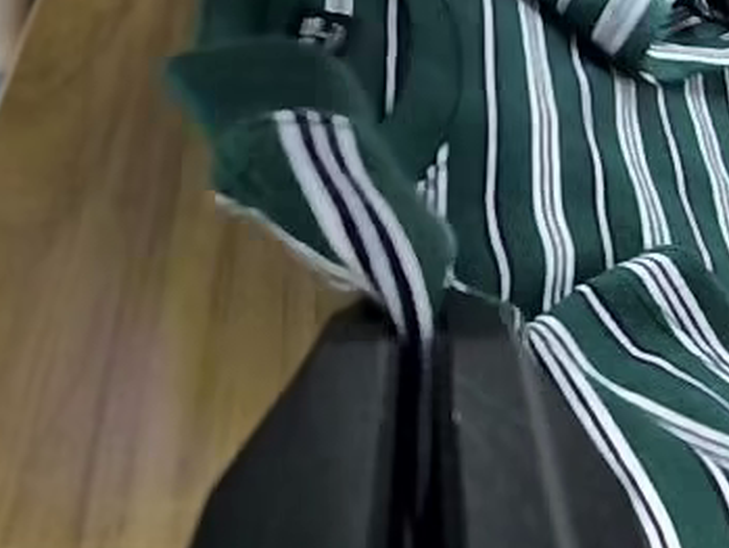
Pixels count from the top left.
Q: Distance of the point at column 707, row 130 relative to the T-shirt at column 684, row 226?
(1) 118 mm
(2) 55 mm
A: (2)
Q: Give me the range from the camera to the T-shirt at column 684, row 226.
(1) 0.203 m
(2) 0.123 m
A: (1)
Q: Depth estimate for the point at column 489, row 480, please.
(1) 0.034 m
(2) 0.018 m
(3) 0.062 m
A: (3)
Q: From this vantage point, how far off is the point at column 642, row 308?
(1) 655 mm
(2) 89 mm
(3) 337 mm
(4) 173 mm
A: (4)
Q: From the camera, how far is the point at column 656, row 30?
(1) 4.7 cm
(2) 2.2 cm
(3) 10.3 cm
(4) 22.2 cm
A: (4)
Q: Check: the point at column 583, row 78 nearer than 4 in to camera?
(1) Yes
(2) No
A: (2)
